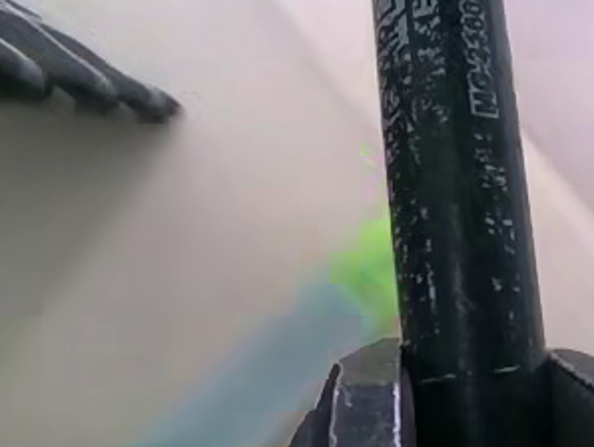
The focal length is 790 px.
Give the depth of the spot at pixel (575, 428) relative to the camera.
Depth: 7.7 cm.

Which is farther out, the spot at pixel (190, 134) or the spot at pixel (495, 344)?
The spot at pixel (190, 134), it's more distant.

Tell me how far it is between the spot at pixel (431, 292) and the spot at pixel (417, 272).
I get 0.3 cm.

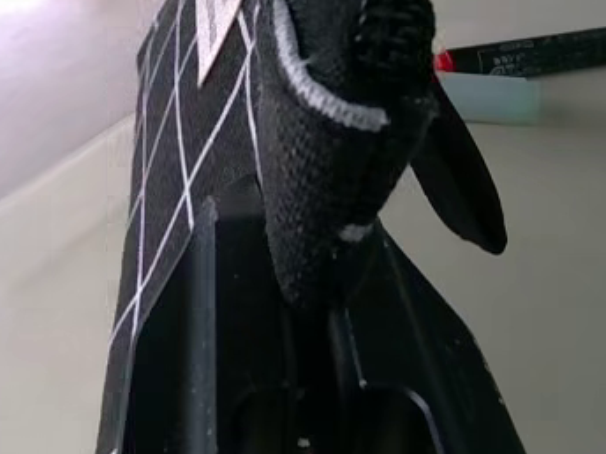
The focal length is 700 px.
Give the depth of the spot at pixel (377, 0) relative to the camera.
Depth: 6.2 cm.

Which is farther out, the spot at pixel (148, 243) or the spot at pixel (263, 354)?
The spot at pixel (148, 243), it's more distant.

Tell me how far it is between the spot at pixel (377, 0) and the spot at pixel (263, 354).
I get 3.3 cm.

